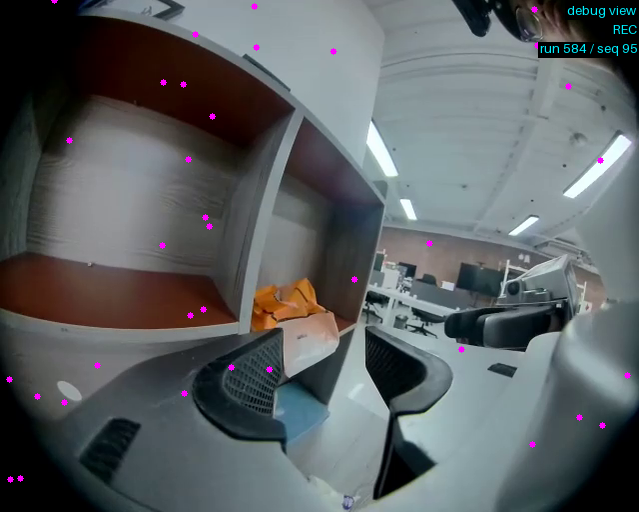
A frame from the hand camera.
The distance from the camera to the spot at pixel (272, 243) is 26.9 centimetres.
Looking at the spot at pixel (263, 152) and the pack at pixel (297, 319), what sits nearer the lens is the spot at pixel (263, 152).
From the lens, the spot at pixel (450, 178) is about 203.9 centimetres away.
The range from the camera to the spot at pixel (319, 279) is 38.8 centimetres.
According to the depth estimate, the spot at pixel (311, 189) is 31.2 centimetres from the camera.
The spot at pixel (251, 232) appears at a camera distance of 11.6 centimetres.
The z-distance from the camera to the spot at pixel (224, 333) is 10.4 centimetres.
